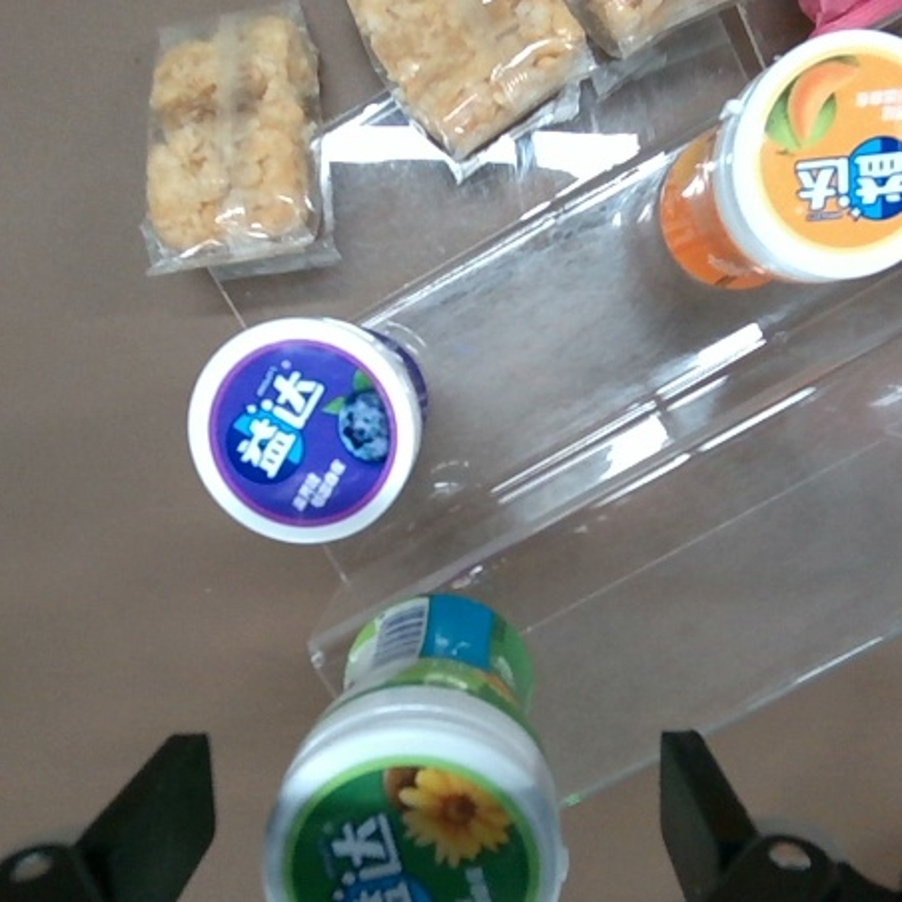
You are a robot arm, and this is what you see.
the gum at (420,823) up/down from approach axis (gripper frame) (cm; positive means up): -0.4
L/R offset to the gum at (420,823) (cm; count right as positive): -0.3
